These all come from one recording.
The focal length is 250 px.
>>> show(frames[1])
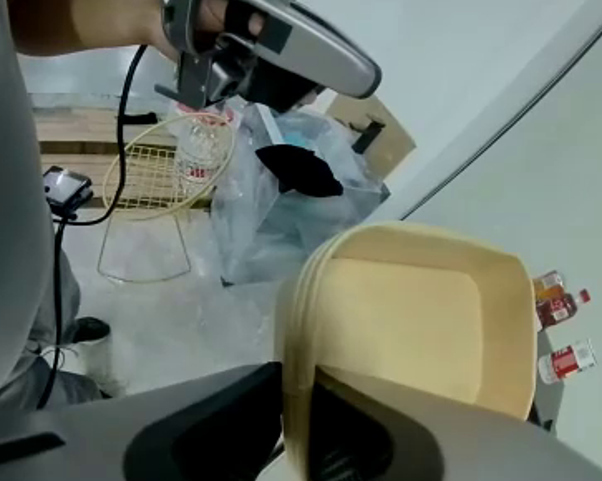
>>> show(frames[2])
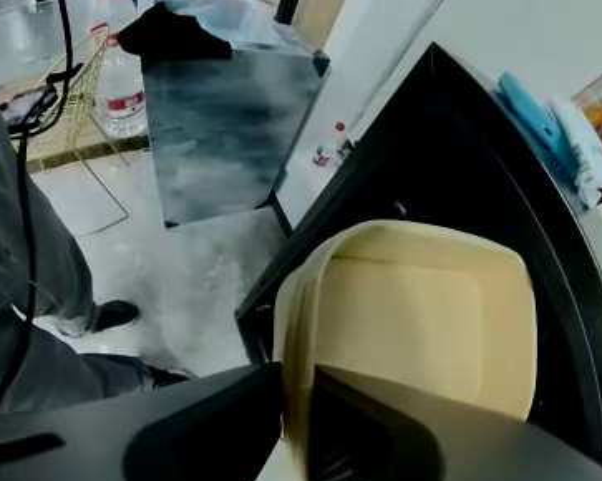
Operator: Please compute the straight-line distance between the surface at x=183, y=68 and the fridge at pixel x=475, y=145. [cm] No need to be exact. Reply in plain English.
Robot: The Euclidean distance from the surface at x=183, y=68 to the fridge at pixel x=475, y=145 measures 61 centimetres.
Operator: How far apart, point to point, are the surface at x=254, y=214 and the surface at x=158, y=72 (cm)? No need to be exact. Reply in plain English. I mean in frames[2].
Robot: The actual distance between the surface at x=254, y=214 and the surface at x=158, y=72 is close to 82 centimetres.
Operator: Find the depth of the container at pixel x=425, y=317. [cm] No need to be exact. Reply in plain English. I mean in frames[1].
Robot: The container at pixel x=425, y=317 is at a depth of 15 centimetres.
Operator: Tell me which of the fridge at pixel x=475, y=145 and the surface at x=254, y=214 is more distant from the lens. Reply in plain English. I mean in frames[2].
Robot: Given the fridge at pixel x=475, y=145 and the surface at x=254, y=214, the farther one from the lens is the surface at x=254, y=214.
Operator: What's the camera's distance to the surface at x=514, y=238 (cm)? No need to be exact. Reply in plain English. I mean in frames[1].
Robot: The distance between the lens and the surface at x=514, y=238 is 81 centimetres.
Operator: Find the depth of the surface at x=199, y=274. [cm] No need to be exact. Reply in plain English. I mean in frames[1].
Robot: Looking through the camera, the surface at x=199, y=274 is about 123 centimetres away.
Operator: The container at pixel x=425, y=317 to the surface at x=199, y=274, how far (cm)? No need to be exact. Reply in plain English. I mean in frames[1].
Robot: The segment joining the container at pixel x=425, y=317 and the surface at x=199, y=274 has a length of 125 centimetres.
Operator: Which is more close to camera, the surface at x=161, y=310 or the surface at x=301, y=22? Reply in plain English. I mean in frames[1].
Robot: The nearer to the camera, of the surface at x=161, y=310 and the surface at x=301, y=22, is the surface at x=301, y=22.
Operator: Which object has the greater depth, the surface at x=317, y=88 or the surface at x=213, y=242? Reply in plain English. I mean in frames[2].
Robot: Comparing the surface at x=213, y=242 and the surface at x=317, y=88, the more distant object is the surface at x=213, y=242.
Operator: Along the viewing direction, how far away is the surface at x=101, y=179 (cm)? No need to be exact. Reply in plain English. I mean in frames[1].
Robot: The camera sees the surface at x=101, y=179 at a depth of 110 centimetres.
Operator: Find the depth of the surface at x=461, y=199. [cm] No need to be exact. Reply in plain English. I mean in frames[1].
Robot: The surface at x=461, y=199 appears at a camera distance of 99 centimetres.
